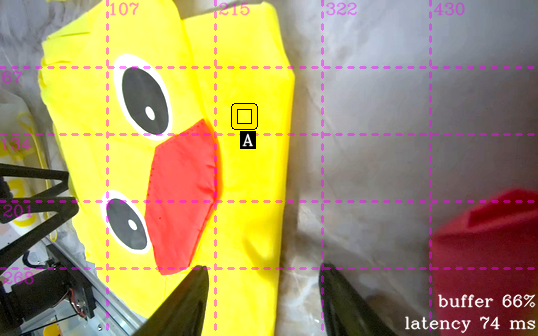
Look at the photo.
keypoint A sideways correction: Left by 1.1 cm.
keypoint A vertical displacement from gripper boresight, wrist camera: Up by 6.8 cm.
